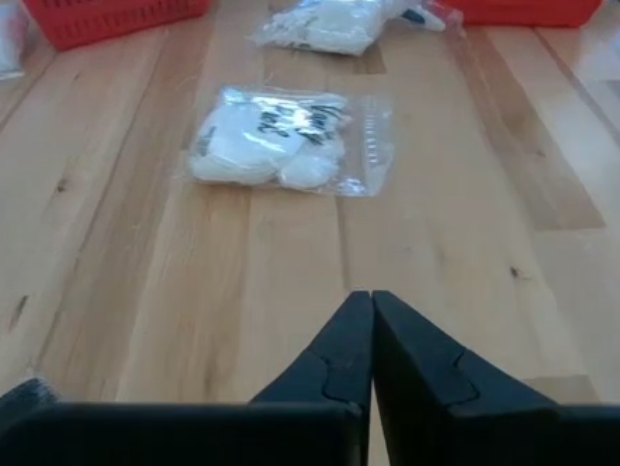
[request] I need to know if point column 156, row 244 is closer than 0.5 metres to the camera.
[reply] Yes
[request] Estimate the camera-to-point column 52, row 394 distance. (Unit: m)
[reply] 0.171 metres
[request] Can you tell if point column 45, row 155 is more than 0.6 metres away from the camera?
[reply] No
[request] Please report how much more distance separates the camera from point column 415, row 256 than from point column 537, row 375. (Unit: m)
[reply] 0.041 metres
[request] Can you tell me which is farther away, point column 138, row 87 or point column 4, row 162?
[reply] Point column 138, row 87
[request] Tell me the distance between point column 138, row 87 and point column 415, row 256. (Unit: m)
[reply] 0.223 metres
